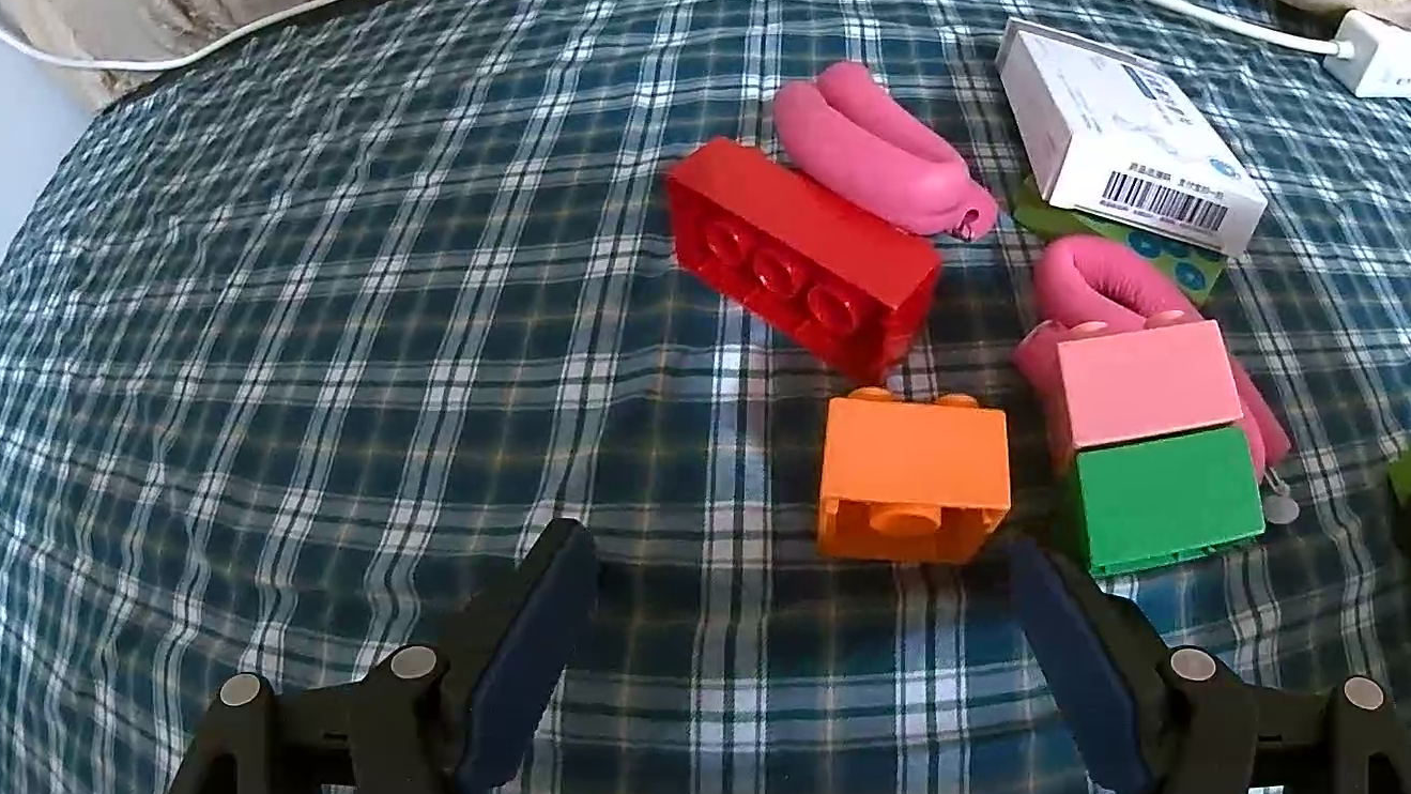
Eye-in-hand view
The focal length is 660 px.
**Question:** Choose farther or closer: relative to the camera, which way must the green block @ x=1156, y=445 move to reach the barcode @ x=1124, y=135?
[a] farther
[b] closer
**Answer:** a

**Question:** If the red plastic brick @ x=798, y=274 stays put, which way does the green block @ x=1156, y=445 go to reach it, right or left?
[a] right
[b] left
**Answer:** b

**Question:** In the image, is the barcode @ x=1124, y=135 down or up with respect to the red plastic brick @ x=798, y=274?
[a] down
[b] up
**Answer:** b

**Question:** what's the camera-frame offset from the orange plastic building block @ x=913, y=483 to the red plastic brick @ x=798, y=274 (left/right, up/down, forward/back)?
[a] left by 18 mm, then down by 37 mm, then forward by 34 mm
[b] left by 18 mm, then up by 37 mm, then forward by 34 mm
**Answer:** b

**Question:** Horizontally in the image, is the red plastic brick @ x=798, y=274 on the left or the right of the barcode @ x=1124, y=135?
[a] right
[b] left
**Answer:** b

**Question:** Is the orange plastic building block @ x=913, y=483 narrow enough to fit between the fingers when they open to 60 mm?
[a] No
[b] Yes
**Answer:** b

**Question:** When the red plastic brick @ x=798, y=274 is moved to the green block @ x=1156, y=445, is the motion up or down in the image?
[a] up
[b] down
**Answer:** b

